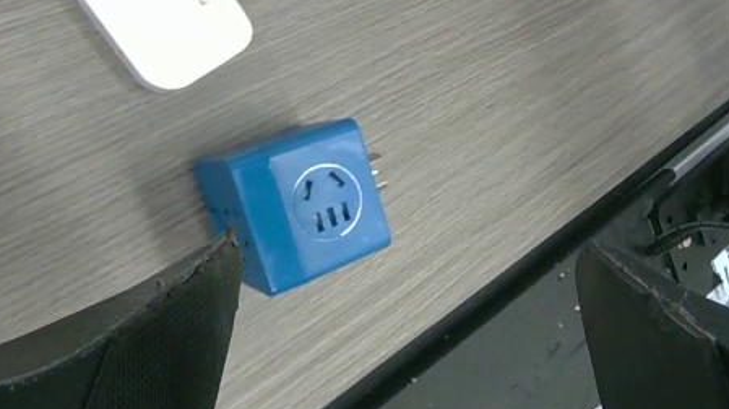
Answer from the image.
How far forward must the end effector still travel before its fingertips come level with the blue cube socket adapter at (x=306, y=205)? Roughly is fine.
74 mm

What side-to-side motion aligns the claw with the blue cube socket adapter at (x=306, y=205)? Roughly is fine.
left 46 mm

